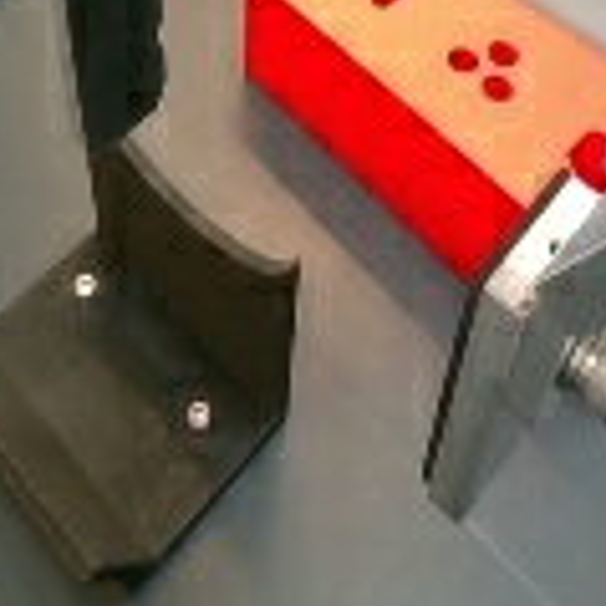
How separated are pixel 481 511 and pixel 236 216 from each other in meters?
0.161

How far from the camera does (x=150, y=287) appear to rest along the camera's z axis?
36.3 centimetres

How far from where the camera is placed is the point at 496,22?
40.9 centimetres

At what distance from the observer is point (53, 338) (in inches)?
13.63

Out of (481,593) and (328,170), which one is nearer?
(481,593)

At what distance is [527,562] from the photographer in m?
0.319

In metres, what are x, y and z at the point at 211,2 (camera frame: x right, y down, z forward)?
(-0.055, -0.133, 0.487)

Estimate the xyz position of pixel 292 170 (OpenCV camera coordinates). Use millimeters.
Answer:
(-6, -51, 421)

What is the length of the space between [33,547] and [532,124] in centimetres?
25.7

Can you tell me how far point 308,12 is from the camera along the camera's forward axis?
40.3 cm

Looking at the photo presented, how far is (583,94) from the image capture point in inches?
15.20

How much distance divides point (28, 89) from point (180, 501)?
220mm

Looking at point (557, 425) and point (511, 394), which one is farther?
point (557, 425)

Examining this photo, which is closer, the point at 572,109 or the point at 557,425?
the point at 557,425

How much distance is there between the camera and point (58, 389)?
0.333 metres

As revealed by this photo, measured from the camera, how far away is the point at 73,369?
33.9cm

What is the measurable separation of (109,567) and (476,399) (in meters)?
0.186
